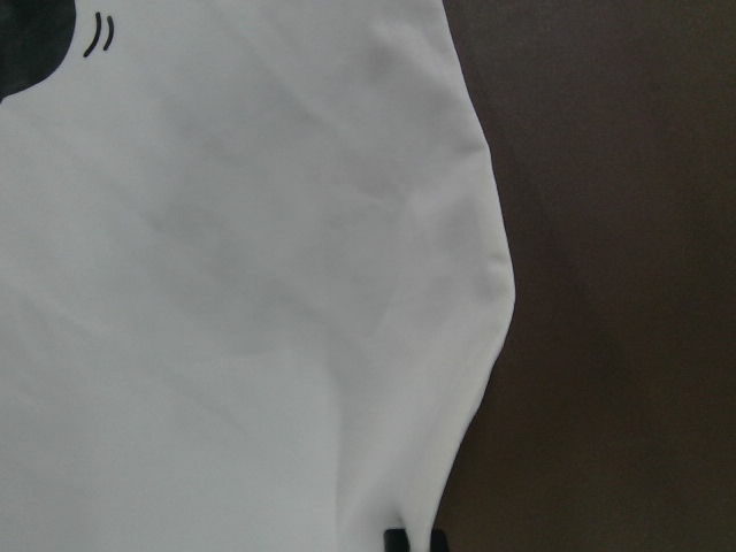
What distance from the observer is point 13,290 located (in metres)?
0.24

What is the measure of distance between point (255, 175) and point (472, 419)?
0.446ft

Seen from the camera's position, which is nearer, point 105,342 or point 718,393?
point 718,393

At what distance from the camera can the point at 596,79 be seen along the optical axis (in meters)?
0.21

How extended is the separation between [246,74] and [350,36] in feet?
0.16

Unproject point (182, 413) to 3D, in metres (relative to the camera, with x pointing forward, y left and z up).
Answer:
(0.228, 0.080, -0.060)

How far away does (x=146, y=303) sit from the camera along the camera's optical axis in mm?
233

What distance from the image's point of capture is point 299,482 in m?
0.22

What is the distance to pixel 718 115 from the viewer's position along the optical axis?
8.05 inches

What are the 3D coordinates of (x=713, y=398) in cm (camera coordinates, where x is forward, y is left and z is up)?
(19.9, -12.9, -4.7)

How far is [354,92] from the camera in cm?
22.5

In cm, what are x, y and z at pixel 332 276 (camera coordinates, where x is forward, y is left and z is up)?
(22.3, 1.5, -0.1)

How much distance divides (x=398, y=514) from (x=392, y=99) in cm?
16.1

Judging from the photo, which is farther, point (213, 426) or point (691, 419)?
point (213, 426)

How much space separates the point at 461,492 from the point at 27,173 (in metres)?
0.24

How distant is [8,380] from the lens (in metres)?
0.24

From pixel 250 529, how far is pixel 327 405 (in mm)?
61

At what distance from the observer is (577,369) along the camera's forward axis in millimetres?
207

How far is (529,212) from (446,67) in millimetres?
69

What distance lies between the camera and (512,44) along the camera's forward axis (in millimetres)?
218

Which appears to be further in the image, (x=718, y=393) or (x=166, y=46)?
(x=166, y=46)
